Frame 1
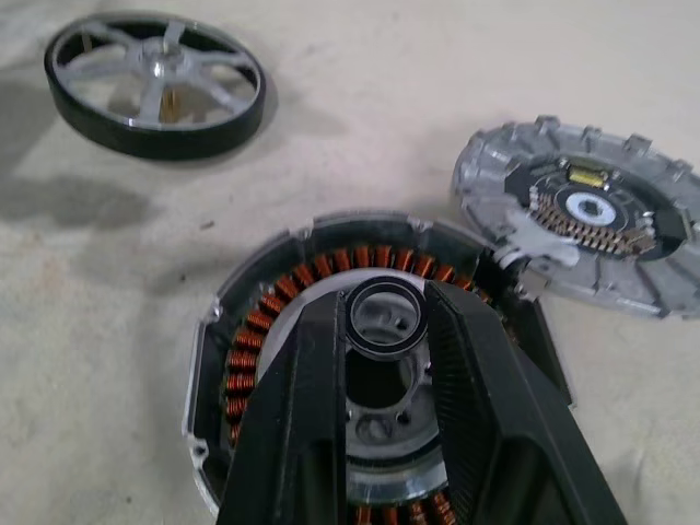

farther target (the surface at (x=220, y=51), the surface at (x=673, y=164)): the surface at (x=220, y=51)
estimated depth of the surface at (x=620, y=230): 11.9 cm
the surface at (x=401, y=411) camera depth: 8.7 cm
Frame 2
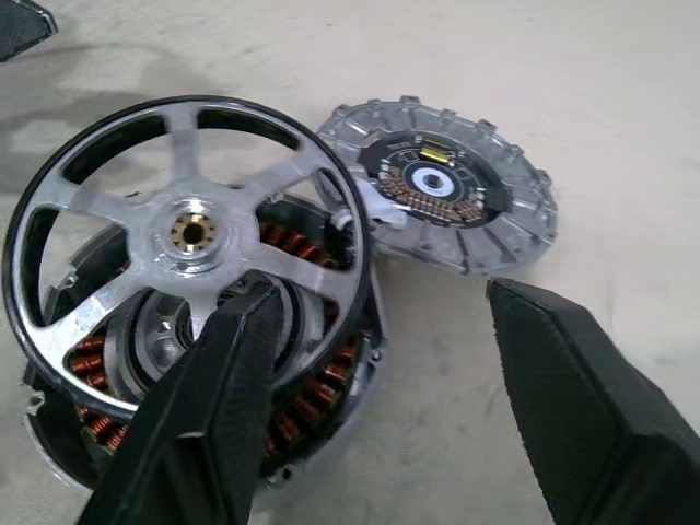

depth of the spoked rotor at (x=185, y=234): 9.9 cm
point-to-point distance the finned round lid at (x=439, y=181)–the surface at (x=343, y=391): 8.5 cm
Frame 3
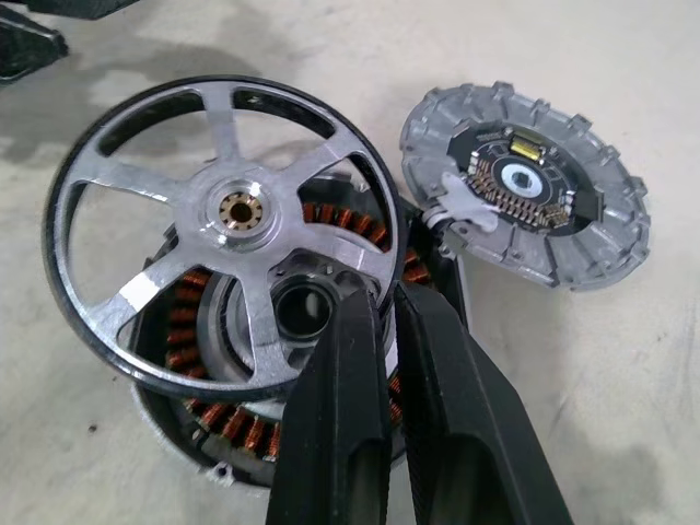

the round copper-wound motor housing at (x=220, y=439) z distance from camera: 11.2 cm
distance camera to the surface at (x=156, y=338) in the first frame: 11.8 cm
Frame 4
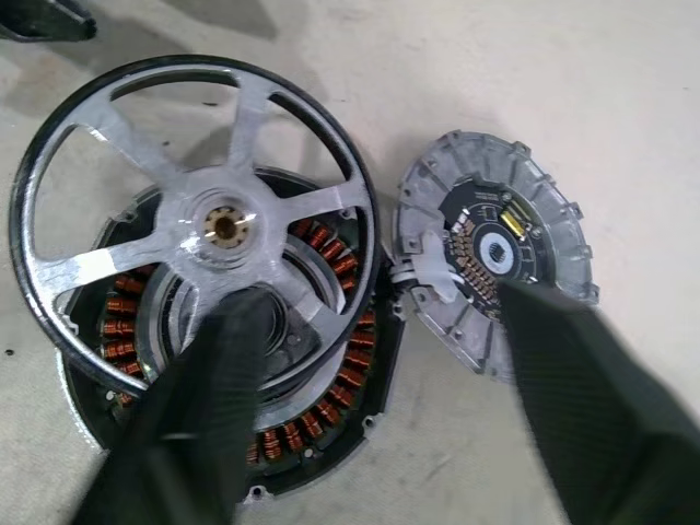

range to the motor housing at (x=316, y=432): 12.3 cm
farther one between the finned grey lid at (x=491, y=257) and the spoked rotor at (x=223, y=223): the finned grey lid
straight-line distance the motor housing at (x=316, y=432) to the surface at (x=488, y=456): 6.8 cm
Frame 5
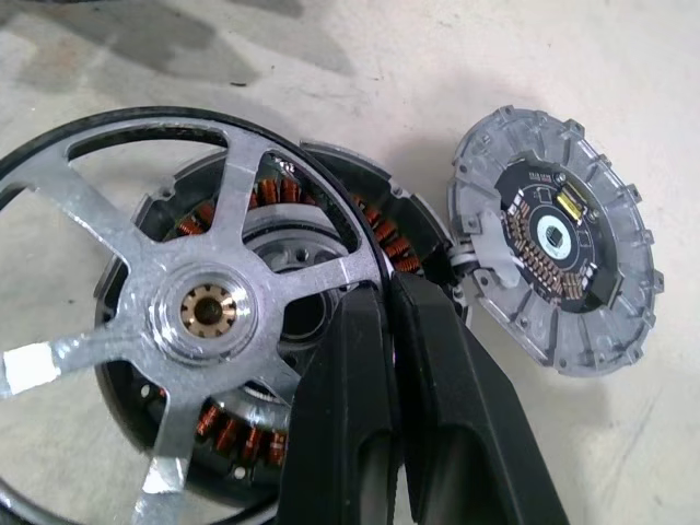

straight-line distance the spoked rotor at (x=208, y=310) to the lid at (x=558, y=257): 11.2 cm
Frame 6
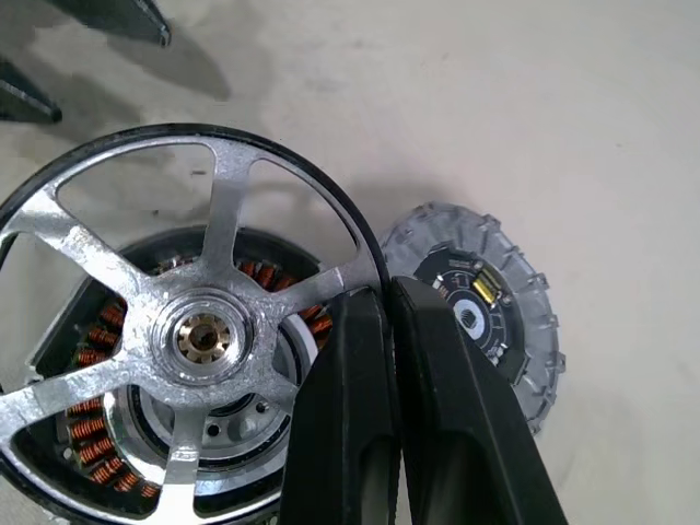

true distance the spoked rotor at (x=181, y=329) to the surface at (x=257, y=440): 3.4 cm
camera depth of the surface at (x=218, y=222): 8.7 cm
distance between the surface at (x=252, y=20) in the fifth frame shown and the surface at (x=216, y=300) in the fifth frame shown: 12.6 cm
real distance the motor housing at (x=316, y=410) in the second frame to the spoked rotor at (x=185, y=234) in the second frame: 5.4 cm
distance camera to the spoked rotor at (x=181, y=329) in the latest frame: 8.7 cm
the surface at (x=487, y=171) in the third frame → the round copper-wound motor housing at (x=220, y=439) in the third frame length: 11.9 cm
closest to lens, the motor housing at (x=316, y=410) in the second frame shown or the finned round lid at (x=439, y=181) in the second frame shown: the motor housing
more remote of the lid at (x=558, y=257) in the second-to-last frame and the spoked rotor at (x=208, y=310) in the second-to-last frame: the lid
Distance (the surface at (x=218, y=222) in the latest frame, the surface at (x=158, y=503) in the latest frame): 5.8 cm
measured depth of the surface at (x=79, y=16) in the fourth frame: 12.3 cm
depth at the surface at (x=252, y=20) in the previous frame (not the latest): 16.3 cm
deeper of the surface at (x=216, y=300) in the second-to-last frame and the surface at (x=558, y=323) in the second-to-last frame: the surface at (x=558, y=323) in the second-to-last frame
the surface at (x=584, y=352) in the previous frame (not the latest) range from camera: 12.9 cm
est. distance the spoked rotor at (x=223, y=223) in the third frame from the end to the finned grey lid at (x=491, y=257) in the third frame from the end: 9.5 cm
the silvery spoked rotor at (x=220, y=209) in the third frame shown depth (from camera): 9.7 cm
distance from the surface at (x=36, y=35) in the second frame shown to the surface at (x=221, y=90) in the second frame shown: 8.8 cm
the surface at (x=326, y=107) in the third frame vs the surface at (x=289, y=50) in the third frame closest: the surface at (x=326, y=107) in the third frame
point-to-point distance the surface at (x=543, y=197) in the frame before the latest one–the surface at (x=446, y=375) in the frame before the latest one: 10.7 cm
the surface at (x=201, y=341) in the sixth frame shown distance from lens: 8.9 cm
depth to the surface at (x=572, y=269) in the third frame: 12.9 cm
